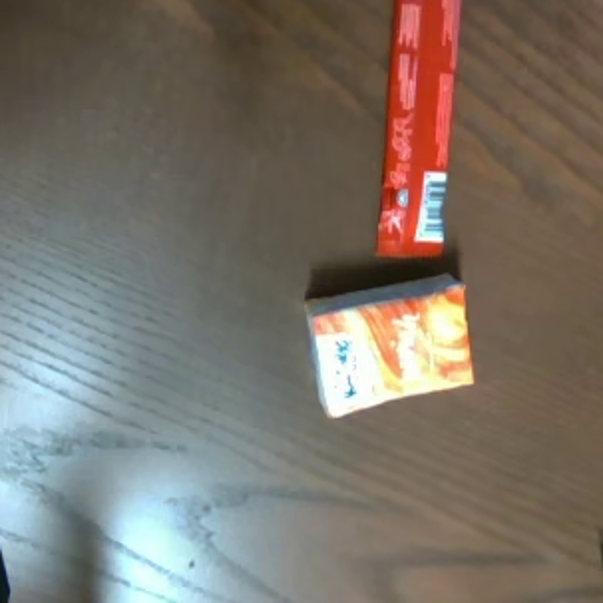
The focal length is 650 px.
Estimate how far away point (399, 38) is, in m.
0.282
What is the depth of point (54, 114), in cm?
27.4
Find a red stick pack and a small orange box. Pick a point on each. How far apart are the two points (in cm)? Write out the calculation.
Red stick pack: at (426, 14), depth ≈ 28.0 cm
Small orange box: at (391, 331), depth ≈ 29.4 cm
Offset across the image ≈ 13.8 cm
Depth offset = 29.4 - 28.0 = 1.4 cm
Total distance = sqrt(offset across the image^2 + depth offset^2) = sqrt(13.8^2 + 1.4^2) = 13.9 cm
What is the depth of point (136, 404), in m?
0.316
